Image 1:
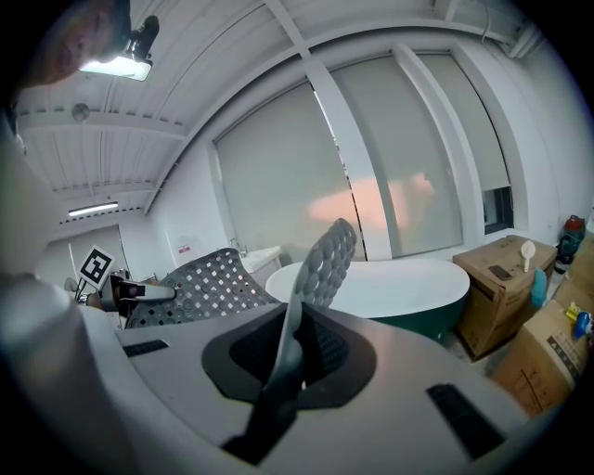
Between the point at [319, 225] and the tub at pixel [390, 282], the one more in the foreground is the tub at pixel [390, 282].
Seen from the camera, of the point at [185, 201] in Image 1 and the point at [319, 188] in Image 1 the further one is the point at [185, 201] in Image 1.
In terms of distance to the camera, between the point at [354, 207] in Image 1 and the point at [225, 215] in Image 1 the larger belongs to the point at [225, 215] in Image 1.
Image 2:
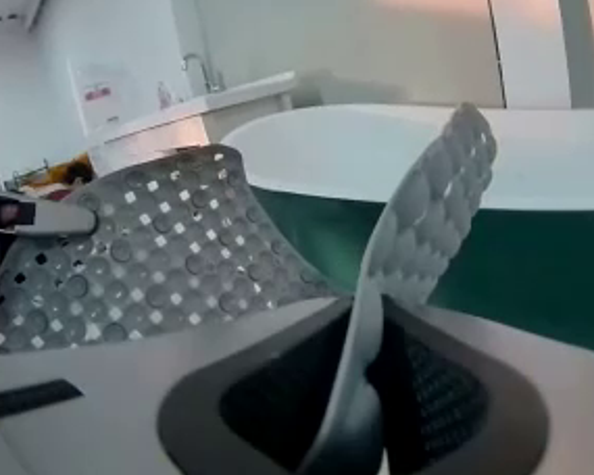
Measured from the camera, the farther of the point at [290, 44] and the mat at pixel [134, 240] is the point at [290, 44].
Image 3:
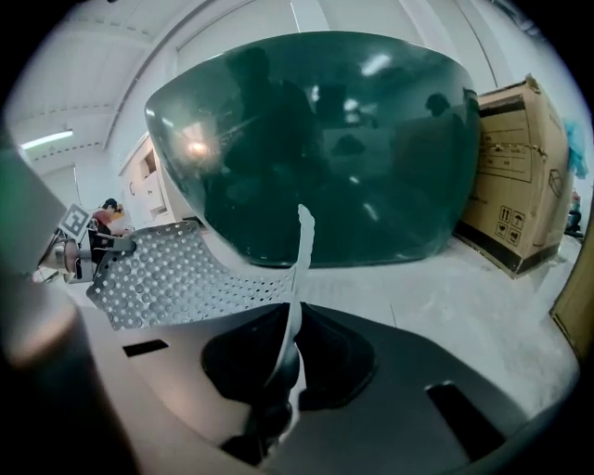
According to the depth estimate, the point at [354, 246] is 33cm from the camera.
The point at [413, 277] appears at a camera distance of 28cm.
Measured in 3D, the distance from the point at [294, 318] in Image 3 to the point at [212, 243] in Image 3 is 76cm.
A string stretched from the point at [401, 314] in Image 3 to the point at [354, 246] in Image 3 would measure 18cm.
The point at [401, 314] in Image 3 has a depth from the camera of 21cm.
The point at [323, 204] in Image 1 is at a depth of 132cm.
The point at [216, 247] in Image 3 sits 64cm from the camera.
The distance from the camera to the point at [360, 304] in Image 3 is 26cm.
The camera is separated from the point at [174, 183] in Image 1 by 210cm.
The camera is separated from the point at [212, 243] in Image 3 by 70cm.
